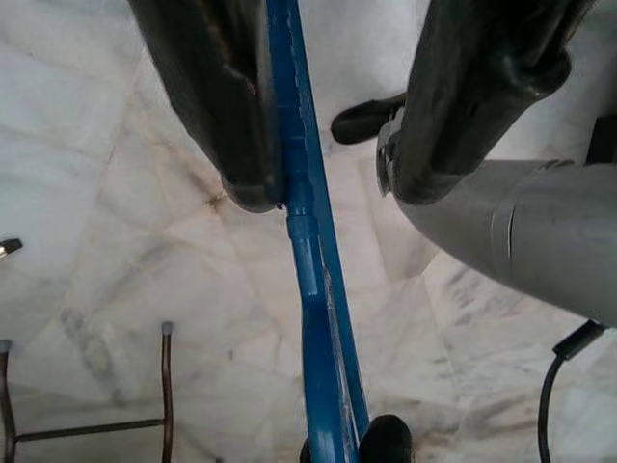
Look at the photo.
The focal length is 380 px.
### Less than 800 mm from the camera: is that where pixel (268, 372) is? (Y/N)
N

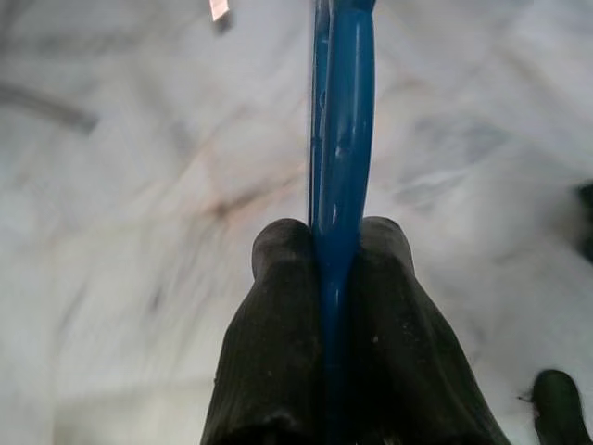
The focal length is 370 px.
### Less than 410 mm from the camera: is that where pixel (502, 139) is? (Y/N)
N

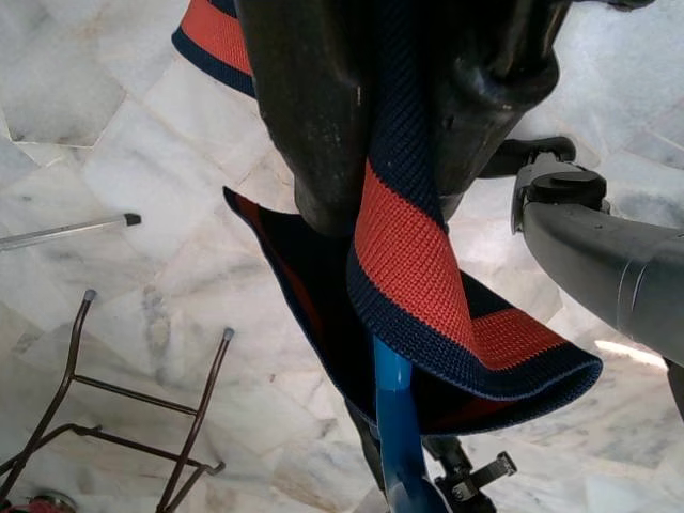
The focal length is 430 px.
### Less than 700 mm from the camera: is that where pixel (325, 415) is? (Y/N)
N

